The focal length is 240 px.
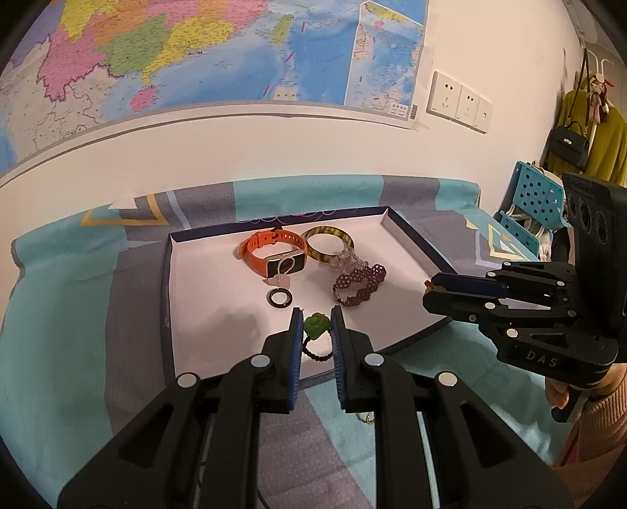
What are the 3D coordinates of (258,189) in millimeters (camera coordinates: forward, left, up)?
(323, 80, 89)

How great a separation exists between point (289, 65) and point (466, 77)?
1.266ft

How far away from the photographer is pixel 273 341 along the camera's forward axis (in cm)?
9.5

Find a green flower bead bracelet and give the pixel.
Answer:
(316, 326)

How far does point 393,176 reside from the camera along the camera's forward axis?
424 millimetres

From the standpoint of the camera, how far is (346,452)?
0.417ft

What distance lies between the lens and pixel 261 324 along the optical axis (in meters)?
0.203

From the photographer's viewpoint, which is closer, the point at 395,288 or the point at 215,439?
the point at 215,439

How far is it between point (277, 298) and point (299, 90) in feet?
0.875

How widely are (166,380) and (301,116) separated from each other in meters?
0.337

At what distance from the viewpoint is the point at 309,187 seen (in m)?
0.355

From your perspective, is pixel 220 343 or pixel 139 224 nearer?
pixel 220 343

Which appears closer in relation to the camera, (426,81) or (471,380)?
(471,380)

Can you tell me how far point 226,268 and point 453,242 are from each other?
343 millimetres

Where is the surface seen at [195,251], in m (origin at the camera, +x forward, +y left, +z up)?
(0.254, 0.138, 0.001)

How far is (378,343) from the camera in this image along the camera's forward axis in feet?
0.669

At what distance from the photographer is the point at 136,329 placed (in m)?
0.170

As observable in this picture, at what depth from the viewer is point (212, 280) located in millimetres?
230

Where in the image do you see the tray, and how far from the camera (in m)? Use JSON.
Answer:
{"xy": [408, 237], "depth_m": 0.314}
